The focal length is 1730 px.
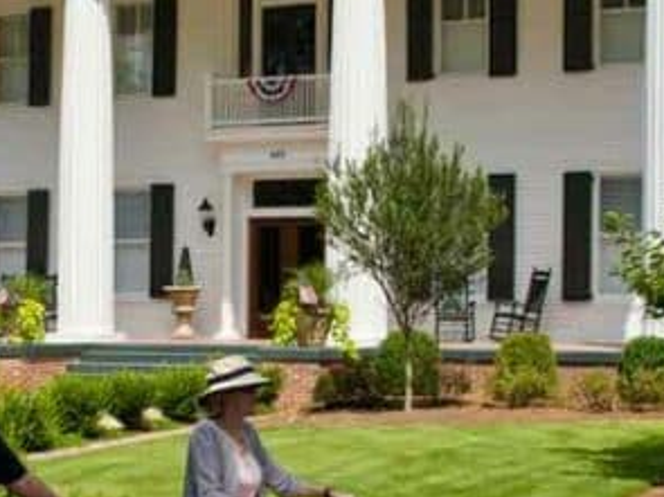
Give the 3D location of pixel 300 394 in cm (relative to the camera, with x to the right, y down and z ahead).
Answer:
(-43, 196, 2311)

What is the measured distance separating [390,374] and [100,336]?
6.38 metres

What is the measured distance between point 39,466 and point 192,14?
14841mm

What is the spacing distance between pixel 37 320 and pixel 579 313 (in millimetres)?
8318

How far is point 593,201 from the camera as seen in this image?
1048 inches

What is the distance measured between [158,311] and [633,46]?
900 cm

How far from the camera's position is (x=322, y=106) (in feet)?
92.6

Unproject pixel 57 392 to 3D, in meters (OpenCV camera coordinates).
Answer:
(-2.98, 1.56, 18.54)

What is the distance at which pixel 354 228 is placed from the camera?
21.6 m

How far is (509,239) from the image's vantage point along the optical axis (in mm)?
27091

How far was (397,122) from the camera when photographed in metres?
25.4

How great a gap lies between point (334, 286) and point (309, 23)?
6.32 m

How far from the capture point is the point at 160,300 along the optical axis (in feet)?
96.0

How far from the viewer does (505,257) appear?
88.7 feet

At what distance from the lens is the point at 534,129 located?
27.2m

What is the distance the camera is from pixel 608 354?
22920 millimetres

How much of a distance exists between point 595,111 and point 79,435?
11435 millimetres

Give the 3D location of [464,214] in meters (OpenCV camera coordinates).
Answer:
(1.61, -0.41, 21.33)
